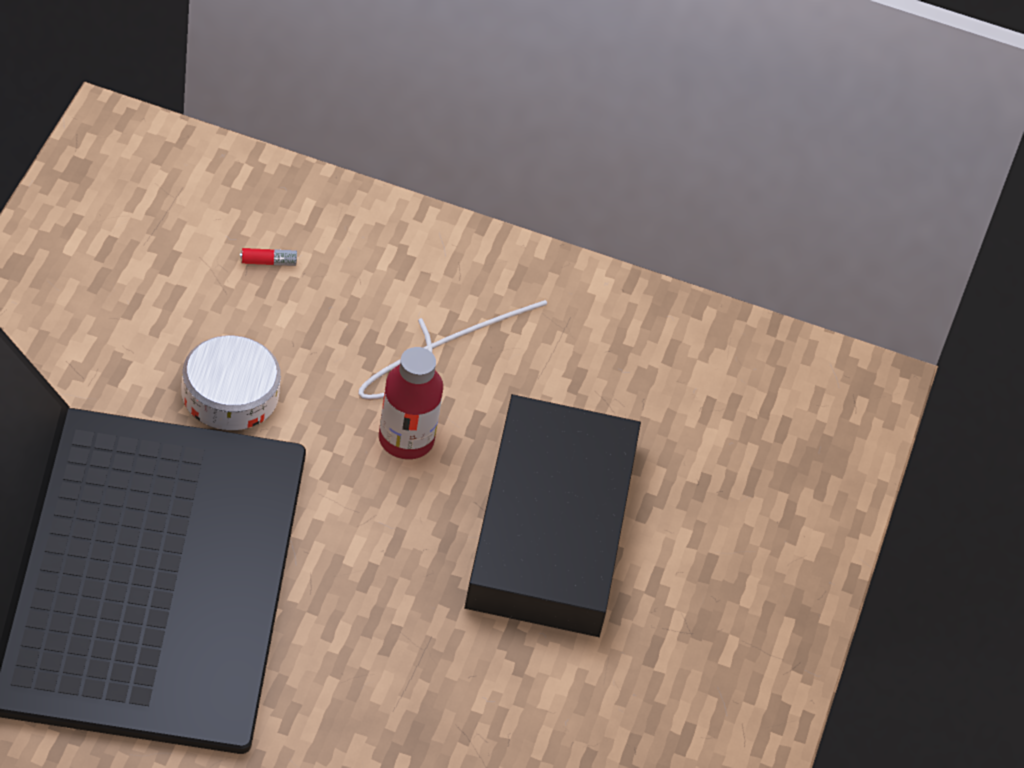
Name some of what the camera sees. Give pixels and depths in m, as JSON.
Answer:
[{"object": "laptop", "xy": [136, 567], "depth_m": 2.373}, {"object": "box", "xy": [554, 516], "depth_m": 2.428}]

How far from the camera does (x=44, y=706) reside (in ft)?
7.473

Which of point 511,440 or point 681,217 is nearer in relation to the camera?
point 511,440

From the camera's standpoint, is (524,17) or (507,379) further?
(524,17)

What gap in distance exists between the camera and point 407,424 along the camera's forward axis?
2456 mm

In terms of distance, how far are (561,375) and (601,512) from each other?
0.605 ft

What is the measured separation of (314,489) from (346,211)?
32.6 cm

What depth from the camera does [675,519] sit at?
2.489 m

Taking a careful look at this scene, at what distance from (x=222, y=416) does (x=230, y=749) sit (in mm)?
325

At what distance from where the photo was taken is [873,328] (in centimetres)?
306.9

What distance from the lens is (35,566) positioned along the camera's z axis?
2.361m

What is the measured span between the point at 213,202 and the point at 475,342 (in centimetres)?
28.4

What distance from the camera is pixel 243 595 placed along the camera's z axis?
2.368 m

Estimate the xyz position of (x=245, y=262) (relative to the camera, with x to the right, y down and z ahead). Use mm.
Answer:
(-242, -110, 2606)

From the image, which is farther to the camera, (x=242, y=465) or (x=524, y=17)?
(x=524, y=17)

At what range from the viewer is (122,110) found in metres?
2.715

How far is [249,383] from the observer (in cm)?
248.1

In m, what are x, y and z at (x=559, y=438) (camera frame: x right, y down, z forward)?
(0.041, 0.047, 2.481)
